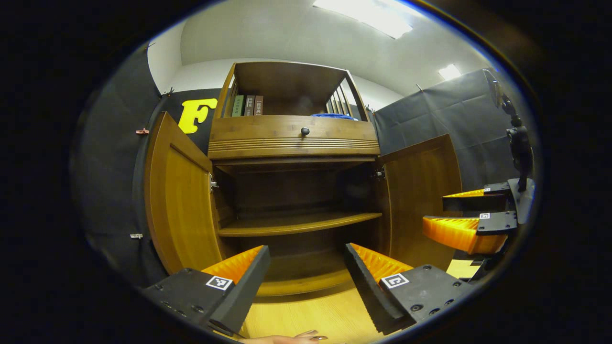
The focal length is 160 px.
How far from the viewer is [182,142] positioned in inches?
6.62

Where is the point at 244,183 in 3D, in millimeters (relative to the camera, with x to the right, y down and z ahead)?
(-304, 51, 739)

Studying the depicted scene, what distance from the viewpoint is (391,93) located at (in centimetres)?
227.2

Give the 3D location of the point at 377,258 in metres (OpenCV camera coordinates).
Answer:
(0.060, 0.079, 0.098)

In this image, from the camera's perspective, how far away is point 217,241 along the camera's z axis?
308 mm

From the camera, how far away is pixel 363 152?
0.468 m

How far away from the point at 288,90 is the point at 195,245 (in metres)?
0.939

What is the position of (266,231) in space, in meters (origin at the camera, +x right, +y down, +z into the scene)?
(-0.103, 0.175, 0.378)

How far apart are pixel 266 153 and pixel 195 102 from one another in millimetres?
944

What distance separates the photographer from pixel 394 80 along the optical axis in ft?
6.476

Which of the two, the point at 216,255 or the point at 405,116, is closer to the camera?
the point at 216,255

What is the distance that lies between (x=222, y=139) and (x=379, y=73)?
112.78 inches

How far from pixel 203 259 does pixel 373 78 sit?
317.7 cm

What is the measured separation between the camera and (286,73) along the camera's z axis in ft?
2.112

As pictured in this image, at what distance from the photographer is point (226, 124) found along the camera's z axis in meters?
0.394

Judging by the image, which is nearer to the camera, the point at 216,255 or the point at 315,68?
the point at 216,255

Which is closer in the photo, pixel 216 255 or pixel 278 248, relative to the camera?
pixel 216 255

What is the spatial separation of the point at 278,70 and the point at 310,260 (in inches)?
44.85

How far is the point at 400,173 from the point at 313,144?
279 millimetres

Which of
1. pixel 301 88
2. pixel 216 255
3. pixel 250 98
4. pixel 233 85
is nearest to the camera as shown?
pixel 216 255

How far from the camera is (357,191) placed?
2.107 ft

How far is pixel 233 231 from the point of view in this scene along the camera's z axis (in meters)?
0.360

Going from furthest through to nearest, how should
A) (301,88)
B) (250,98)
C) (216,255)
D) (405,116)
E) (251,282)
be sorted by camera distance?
(405,116)
(301,88)
(250,98)
(216,255)
(251,282)
